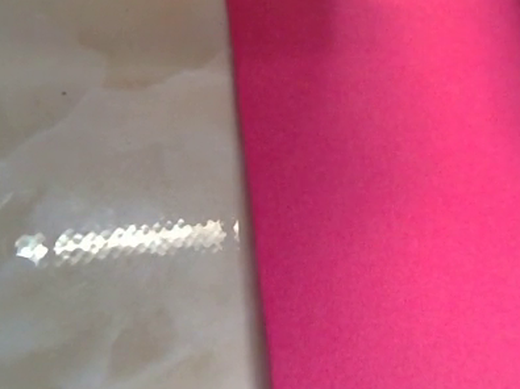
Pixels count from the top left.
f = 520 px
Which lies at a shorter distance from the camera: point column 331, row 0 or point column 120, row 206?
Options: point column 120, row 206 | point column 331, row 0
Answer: point column 120, row 206
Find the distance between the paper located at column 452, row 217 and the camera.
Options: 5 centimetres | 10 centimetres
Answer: 10 centimetres
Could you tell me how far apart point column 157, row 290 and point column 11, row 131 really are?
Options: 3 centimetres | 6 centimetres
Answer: 3 centimetres
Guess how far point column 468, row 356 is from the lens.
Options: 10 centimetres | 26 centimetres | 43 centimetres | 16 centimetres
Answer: 10 centimetres
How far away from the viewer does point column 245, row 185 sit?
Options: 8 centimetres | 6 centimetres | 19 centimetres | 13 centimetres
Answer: 8 centimetres
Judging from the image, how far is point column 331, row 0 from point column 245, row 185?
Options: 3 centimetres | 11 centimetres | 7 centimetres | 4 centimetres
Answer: 4 centimetres
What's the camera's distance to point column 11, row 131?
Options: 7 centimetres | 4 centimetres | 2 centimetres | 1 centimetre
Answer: 7 centimetres
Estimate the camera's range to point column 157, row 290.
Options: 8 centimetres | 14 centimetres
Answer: 8 centimetres
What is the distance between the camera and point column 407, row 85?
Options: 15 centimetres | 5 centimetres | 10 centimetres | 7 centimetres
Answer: 10 centimetres
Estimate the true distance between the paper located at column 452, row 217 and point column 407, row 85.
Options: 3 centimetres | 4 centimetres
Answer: 3 centimetres
